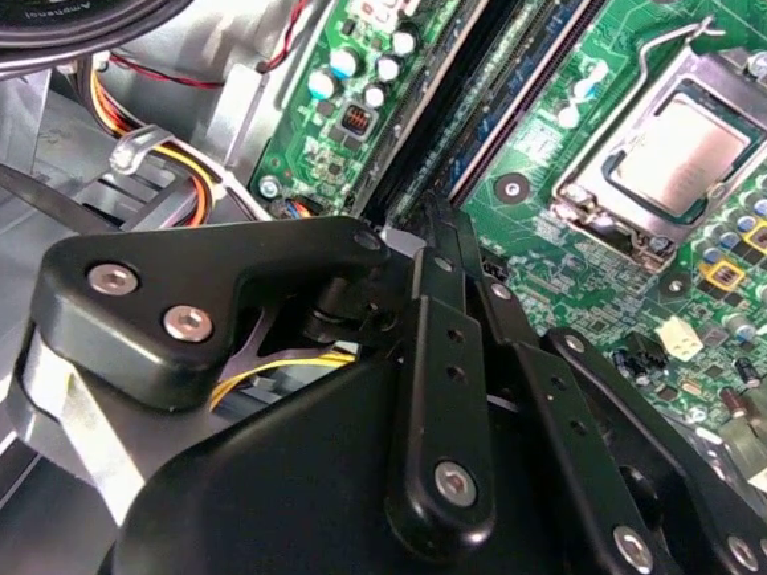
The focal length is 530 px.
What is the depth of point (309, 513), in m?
0.06
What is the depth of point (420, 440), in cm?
6.8
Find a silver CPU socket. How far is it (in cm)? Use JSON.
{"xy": [692, 130], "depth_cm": 16.2}
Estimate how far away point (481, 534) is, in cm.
6.1
